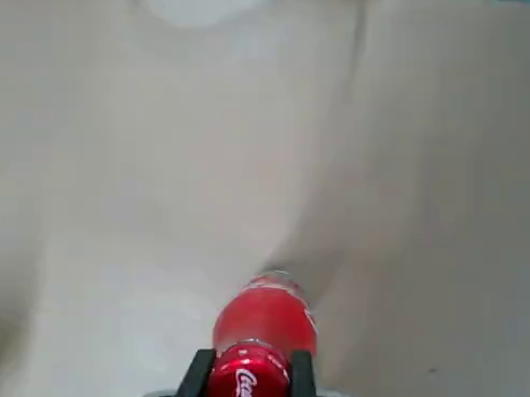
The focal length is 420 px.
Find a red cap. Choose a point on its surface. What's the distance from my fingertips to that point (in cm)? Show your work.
Where the fingertips would meet: pixel (254, 372), depth ≈ 15.6 cm
Red cap: pixel (249, 379), depth ≈ 12.3 cm
Ahead = object depth - fingertip depth = 12.3 - 15.6 = -3.3 cm
Right of the fingertips ≈ 0.0 cm
Down from the fingertips ≈ -0.9 cm
Distance = √(ahead² + right² + down²) = √((-3.3)² + 0.0² + (-0.9)²) = 3.4 cm
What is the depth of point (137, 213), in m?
0.34
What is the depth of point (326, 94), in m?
0.33
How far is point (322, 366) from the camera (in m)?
0.33
